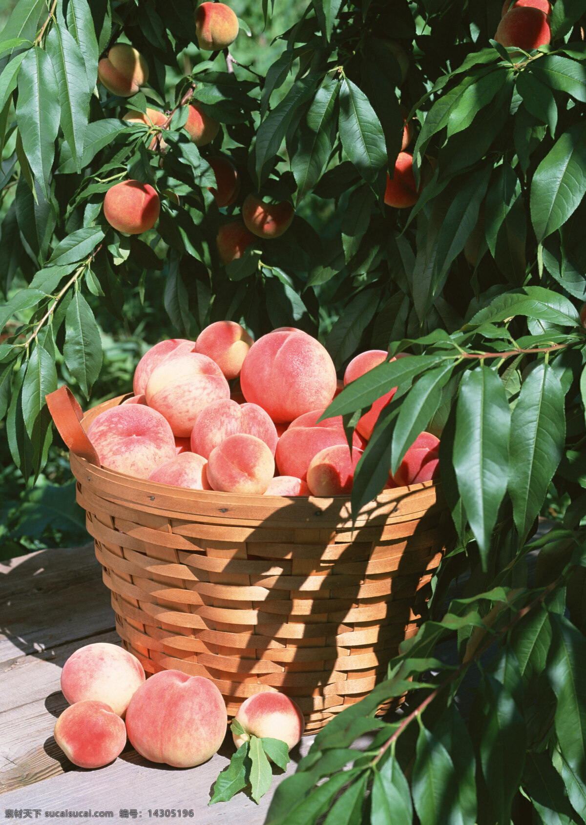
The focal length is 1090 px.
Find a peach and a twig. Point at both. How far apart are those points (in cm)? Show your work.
Peach: at (177, 718), depth ≈ 87.8 cm
Twig: at (463, 668), depth ≈ 71.5 cm
Offset in the image plane ≈ 22.0 cm
Depth offset = 87.8 − 71.5 = 16.3 cm
Distance = √(offset in the image plane² + depth offset²) = √(22.0² + 16.3²) = 27.4 cm
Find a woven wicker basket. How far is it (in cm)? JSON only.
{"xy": [261, 582], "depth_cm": 88.5}
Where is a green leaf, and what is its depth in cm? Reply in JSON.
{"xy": [482, 451], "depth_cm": 68.3}
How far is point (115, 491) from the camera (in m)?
0.910
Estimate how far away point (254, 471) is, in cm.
93.5
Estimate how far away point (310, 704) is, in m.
0.931
